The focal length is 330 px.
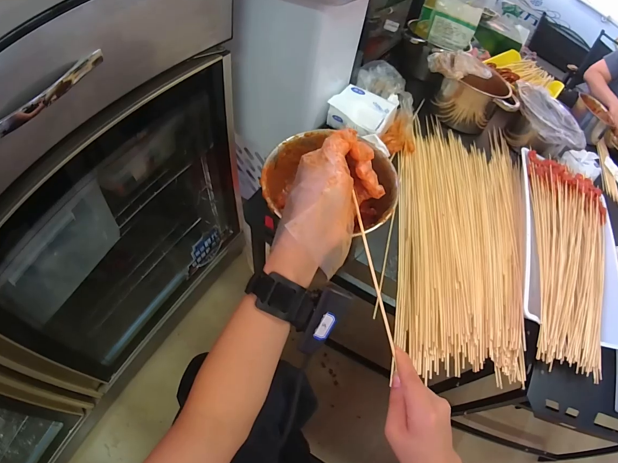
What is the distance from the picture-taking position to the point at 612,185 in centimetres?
61.9

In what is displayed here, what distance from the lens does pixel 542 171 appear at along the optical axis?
51.7 cm

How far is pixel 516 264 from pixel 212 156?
22.46 inches

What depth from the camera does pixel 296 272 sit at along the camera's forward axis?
0.30 metres

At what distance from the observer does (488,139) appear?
0.64m

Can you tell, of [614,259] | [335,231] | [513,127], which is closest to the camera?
[335,231]

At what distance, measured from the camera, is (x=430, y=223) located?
48.0 cm

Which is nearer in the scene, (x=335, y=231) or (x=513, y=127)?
(x=335, y=231)

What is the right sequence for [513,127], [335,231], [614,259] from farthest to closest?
[513,127], [614,259], [335,231]

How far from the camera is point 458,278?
0.43 meters

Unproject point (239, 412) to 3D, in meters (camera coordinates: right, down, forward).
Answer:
(-0.067, 0.166, 0.268)

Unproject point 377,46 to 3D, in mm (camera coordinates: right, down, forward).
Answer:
(163, -463, 726)

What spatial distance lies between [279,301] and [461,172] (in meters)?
0.43

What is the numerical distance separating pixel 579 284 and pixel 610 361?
0.567 feet

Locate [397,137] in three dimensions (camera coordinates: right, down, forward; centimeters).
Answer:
(15.8, -16.8, 56.4)

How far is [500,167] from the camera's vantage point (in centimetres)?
57.2

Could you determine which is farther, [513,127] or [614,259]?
[513,127]

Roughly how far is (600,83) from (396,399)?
3.863ft

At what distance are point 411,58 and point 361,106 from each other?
321 millimetres

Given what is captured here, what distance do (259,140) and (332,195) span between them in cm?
41.8

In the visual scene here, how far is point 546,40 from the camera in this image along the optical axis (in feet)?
4.89

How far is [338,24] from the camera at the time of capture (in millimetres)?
425

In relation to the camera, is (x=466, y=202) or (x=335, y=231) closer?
(x=335, y=231)
